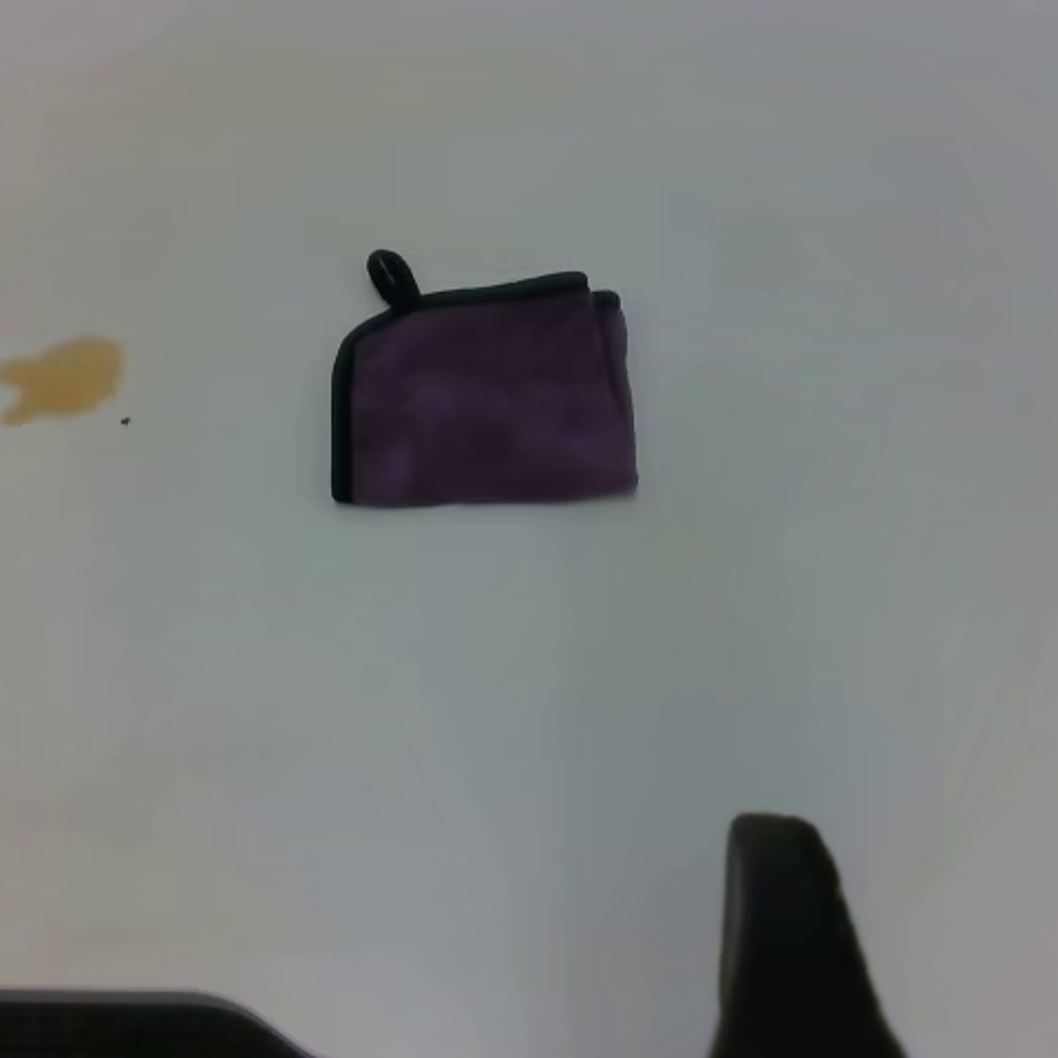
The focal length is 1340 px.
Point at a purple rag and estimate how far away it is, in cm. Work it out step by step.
Position in the image: (484, 396)
Edge pixels: (334, 379), (626, 379)
Span in pixels = 626 − 334 = 292 px
Physical span ≈ 12.6 cm
Distance from the camera = focal length × physical span ÷ span in pixels = 1340 × 12.6 ÷ 292 = 57.8 cm
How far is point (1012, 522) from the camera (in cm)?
55.3
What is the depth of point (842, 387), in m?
0.592
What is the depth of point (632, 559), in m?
0.545
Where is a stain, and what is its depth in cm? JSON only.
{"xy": [71, 376], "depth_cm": 59.7}
